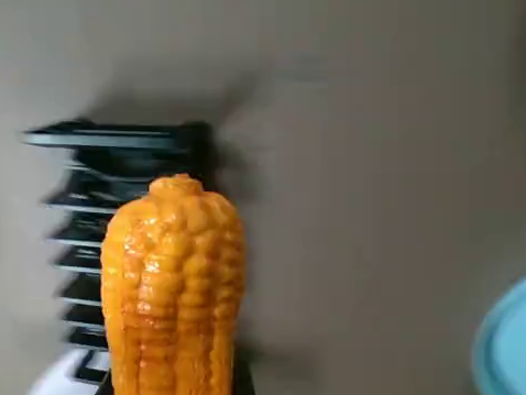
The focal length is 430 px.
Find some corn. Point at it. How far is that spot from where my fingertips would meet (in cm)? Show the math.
Where the fingertips would meet: at (182, 377), depth: about 15.6 cm
Corn: at (174, 242), depth: about 11.0 cm
Forward = object depth - fingertip depth = 11.0 - 15.6 = -4.6 cm
Right of the fingertips: about 0.0 cm
Down from the fingertips: about -5.1 cm
Total distance = sqrt(forward^2 + right^2 + down^2) = sqrt((-4.6)^2 + 0.0^2 + (-5.1)^2) = 6.9 cm
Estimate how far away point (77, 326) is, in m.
0.39
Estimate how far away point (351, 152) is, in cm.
33.2
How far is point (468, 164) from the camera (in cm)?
31.6
